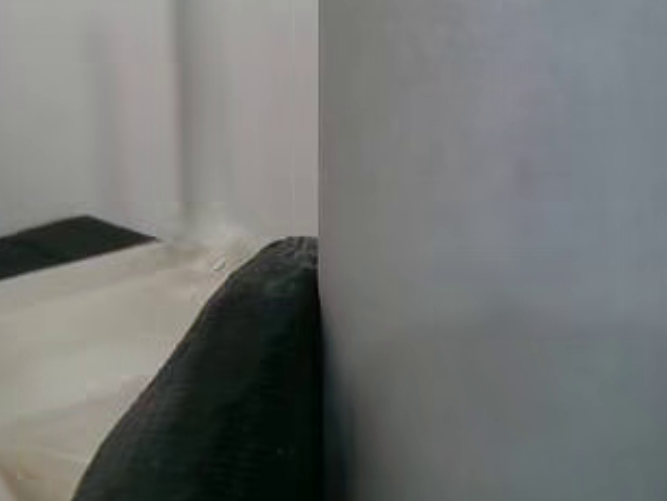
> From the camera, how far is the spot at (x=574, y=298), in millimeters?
67 mm.
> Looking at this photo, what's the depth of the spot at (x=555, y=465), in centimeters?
6.8 cm.
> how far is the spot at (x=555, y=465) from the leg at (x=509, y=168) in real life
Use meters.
0.023 m.
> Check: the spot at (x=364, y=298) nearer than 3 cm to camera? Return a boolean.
False
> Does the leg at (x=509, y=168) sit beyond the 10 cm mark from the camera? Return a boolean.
False
